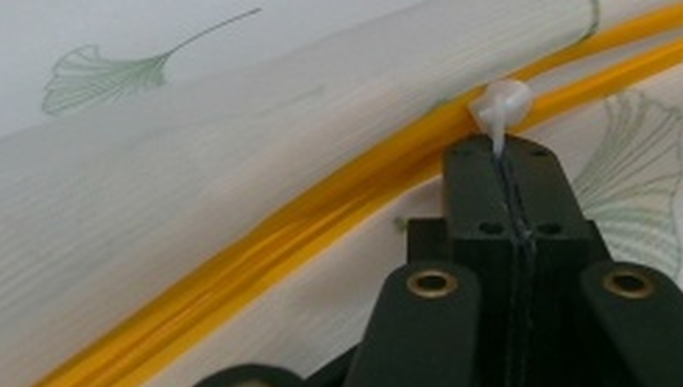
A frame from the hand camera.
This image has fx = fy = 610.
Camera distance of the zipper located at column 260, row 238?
9.9 centimeters
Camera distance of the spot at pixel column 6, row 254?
9.5 centimeters
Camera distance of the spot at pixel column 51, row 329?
9.4 centimeters
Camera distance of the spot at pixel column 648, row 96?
10.4 centimeters
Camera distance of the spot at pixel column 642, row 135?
10.9 centimeters
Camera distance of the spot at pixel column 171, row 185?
9.3 centimeters
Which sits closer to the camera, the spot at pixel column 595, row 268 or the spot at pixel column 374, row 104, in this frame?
the spot at pixel column 595, row 268
